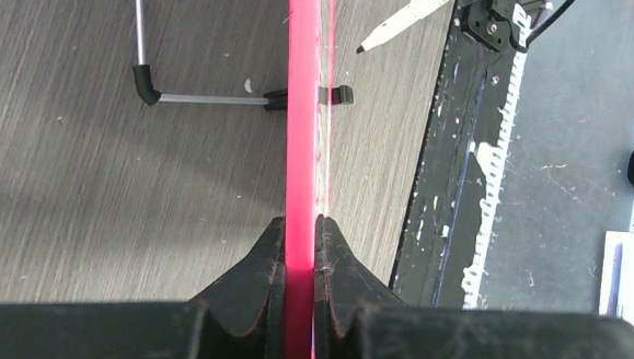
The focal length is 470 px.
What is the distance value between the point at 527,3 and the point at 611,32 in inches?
8.42

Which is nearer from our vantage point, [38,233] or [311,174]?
[311,174]

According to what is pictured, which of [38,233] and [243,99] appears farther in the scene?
[243,99]

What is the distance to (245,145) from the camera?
354mm

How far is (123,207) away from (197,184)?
2.07 inches

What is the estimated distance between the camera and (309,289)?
0.288 ft

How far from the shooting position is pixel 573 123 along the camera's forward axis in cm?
62.8

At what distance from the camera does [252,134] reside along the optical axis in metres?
0.357

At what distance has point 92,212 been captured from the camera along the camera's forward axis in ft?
0.965

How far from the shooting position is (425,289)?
47.2cm

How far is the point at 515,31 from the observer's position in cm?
54.2

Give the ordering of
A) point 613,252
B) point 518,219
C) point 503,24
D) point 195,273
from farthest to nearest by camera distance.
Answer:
point 613,252
point 518,219
point 503,24
point 195,273

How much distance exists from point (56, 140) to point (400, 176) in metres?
0.291

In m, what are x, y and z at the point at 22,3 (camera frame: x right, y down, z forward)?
(-0.172, -0.102, 0.267)

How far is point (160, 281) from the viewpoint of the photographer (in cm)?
32.1

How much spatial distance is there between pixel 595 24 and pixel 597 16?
0.57 inches

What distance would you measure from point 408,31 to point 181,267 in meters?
0.299

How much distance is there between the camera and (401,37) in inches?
17.50

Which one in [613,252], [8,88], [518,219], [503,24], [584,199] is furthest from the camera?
[613,252]

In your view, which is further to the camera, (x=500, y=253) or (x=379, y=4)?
(x=500, y=253)

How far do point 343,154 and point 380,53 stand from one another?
10.3 cm

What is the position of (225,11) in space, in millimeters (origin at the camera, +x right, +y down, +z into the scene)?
(-67, -123, 341)

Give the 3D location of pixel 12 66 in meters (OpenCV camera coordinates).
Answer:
(-0.176, -0.065, 0.266)
